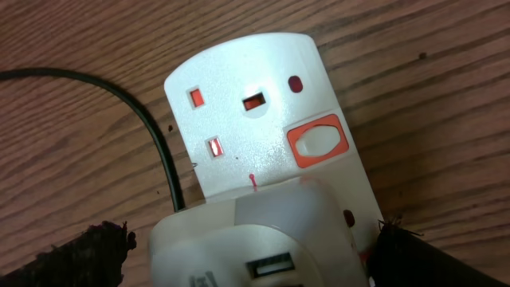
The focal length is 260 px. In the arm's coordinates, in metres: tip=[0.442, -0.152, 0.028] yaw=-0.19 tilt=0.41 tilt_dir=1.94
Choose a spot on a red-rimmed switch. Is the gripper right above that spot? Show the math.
Red-rimmed switch: pixel (319, 143)
Where the gripper would land: (252, 237)
Offset right in the picture ≈ 0.024 m
Offset up in the picture ≈ 0.034 m
Picture right, in the arm's axes = (cos(yaw), sin(yaw)) = (cos(-0.19), sin(-0.19)) = (0.982, -0.189)
Picture up, in the arm's axes = (-sin(yaw), cos(yaw)) = (0.189, 0.982)
Move = offset right · picture right + offset up · picture up = 0.024 · (0.982, -0.189) + 0.034 · (0.189, 0.982) = (0.030, 0.029) m
Goal = tip + move = (0.442, -0.152) + (0.030, 0.029) = (0.472, -0.123) m
Distance to move = √(0.030² + 0.029²) = 0.042 m
Lined up (within 0.02 m)? 0.042 ≥ 0.02, so no
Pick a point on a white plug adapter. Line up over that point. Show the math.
White plug adapter: pixel (263, 238)
Where the gripper would land: (252, 237)
Offset right in the picture ≈ 0.008 m
Offset up in the picture ≈ 0.011 m
Picture right, in the arm's axes = (cos(yaw), sin(yaw)) = (cos(-0.19), sin(-0.19)) = (0.982, -0.189)
Picture up, in the arm's axes = (-sin(yaw), cos(yaw)) = (0.189, 0.982)
Move = offset right · picture right + offset up · picture up = 0.008 · (0.982, -0.189) + 0.011 · (0.189, 0.982) = (0.010, 0.009) m
Goal = tip + move = (0.442, -0.152) + (0.010, 0.009) = (0.452, -0.143) m
Distance to move = √(0.010² + 0.009²) = 0.013 m
Lined up already (within 0.02 m)? 0.013 < 0.02, so yes
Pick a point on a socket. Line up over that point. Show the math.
Socket: pixel (238, 88)
Where the gripper would land: (252, 237)
Offset right in the picture ≈ -0.009 m
Offset up in the picture ≈ 0.055 m
Picture right, in the arm's axes = (cos(yaw), sin(yaw)) = (cos(-0.19), sin(-0.19)) = (0.982, -0.189)
Picture up, in the arm's axes = (-sin(yaw), cos(yaw)) = (0.189, 0.982)
Move = offset right · picture right + offset up · picture up = -0.009 · (0.982, -0.189) + 0.055 · (0.189, 0.982) = (0.002, 0.056) m
Goal = tip + move = (0.442, -0.152) + (0.002, 0.056) = (0.444, -0.096) m
Distance to move = √(0.002² + 0.056²) = 0.056 m
Lined up already (within 0.02 m)? 0.056 ≥ 0.02, so no
